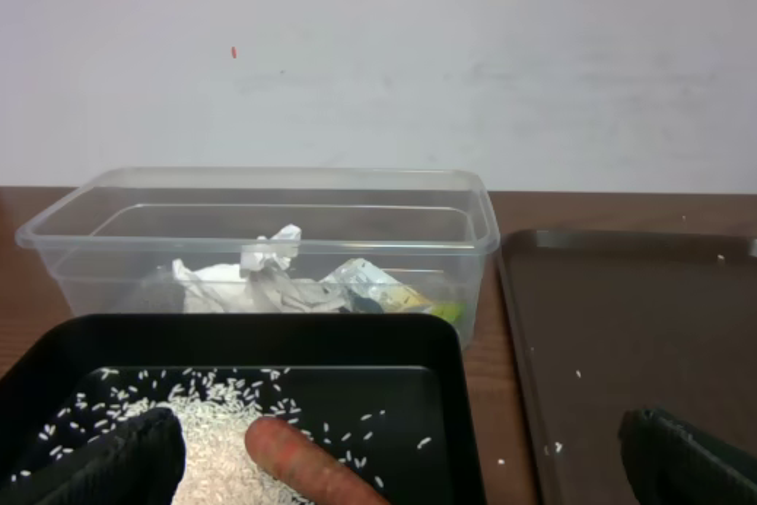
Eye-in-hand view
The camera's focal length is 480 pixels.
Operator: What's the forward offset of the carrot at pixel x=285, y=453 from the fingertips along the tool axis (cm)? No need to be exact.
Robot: 11 cm
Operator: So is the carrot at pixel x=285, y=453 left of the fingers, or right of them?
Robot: left
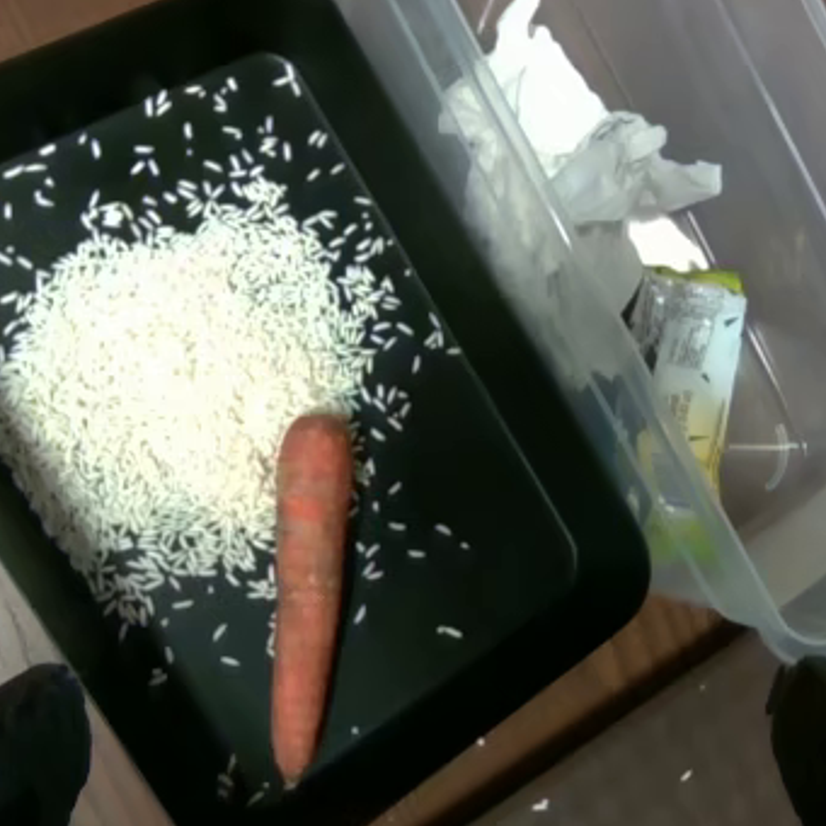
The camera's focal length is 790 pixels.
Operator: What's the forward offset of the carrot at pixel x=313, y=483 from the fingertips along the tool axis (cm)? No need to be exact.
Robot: 17 cm
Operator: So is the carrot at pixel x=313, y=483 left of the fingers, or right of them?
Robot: left
